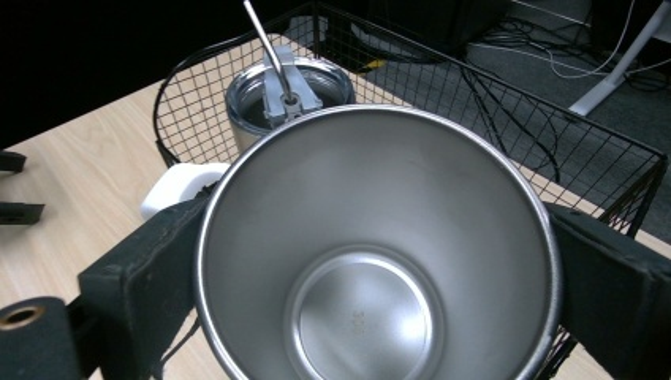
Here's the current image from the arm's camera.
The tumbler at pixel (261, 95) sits 246 mm from the camera.
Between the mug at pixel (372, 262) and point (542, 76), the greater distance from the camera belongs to point (542, 76).
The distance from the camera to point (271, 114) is 230 mm.
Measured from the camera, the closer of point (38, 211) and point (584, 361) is point (584, 361).
